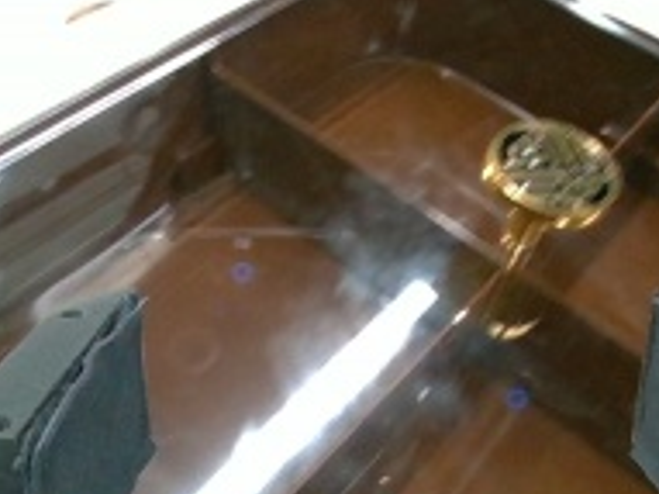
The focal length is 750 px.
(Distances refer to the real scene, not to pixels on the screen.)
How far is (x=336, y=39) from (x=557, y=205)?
169 mm

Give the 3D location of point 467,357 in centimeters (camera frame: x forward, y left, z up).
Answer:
(24.2, -4.5, -3.6)

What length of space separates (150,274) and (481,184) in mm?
136

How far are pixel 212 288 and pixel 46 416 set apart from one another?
0.628ft

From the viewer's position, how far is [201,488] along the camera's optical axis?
0.718 ft

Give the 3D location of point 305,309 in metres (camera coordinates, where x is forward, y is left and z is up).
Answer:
(0.259, 0.008, -0.022)

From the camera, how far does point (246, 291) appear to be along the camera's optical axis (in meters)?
0.263

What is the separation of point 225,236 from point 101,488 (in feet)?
0.644

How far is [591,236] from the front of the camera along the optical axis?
293 mm

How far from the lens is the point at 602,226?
29.7cm

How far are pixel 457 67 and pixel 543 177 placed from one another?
17.2 centimetres

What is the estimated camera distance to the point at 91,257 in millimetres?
264

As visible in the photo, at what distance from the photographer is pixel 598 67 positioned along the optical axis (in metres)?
0.302

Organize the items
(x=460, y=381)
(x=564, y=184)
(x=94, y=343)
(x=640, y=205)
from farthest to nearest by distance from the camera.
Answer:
(x=640, y=205)
(x=460, y=381)
(x=564, y=184)
(x=94, y=343)

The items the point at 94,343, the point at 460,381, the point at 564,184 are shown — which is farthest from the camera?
the point at 460,381

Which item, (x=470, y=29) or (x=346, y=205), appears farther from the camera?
(x=470, y=29)

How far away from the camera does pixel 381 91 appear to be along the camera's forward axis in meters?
0.338

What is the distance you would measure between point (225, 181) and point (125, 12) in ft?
0.528

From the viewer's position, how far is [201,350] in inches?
9.73

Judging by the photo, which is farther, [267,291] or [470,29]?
[470,29]

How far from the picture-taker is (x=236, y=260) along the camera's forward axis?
27.1cm

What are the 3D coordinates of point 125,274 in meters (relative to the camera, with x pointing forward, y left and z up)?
(0.263, 0.071, -0.010)
